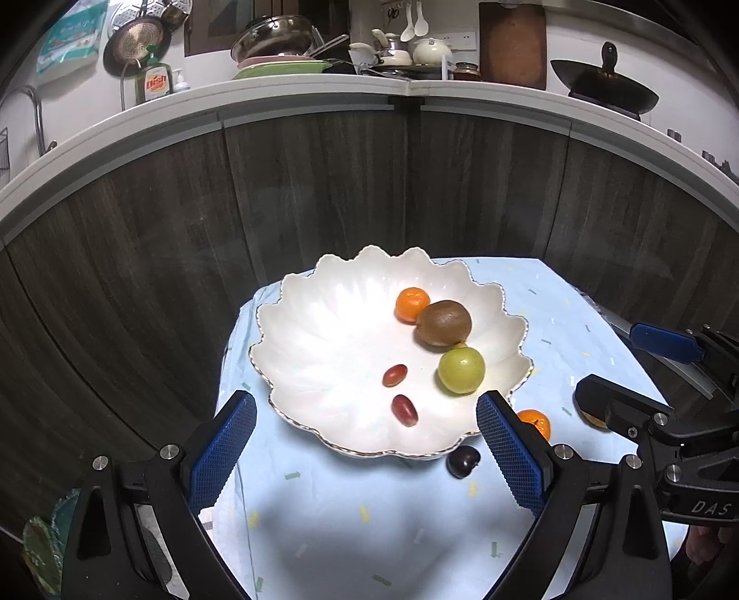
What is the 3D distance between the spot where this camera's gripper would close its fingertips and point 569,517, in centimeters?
10.3

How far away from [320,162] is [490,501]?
572mm

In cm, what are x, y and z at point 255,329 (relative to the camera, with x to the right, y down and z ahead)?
(-14.8, 2.1, 35.7)

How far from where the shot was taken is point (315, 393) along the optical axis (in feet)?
0.89

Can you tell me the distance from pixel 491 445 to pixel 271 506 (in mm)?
200

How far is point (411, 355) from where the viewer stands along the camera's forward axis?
322 mm

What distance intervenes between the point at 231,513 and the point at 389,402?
0.19 m

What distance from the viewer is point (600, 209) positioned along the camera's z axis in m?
0.36

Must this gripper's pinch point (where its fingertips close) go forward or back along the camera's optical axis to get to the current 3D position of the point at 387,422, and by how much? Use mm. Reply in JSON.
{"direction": "forward", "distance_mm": 124}

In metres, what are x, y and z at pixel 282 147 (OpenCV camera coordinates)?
(-0.144, -0.286, 0.413)

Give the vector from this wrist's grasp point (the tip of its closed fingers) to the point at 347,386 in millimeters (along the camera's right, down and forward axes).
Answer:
(-20, 42, 160)

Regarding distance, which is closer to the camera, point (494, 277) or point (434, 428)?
point (434, 428)

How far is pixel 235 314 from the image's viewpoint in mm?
504

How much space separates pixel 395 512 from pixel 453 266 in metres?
0.29

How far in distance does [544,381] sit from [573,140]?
430 millimetres

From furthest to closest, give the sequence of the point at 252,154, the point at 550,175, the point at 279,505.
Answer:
1. the point at 550,175
2. the point at 252,154
3. the point at 279,505

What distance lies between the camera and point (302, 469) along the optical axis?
224 mm

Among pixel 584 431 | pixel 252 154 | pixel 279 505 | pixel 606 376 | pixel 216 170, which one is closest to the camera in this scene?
pixel 279 505

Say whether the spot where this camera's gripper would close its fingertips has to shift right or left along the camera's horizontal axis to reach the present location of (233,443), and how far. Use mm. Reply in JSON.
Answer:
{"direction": "left", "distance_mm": 47}

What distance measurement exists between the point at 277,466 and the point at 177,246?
1.160 ft

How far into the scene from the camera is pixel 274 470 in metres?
0.22

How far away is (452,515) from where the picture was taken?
187 mm

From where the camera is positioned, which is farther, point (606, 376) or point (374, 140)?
point (374, 140)

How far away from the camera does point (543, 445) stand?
70 millimetres

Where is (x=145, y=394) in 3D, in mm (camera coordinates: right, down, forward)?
(-426, 155, 407)

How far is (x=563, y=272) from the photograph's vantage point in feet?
1.60

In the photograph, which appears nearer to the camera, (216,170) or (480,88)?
(216,170)
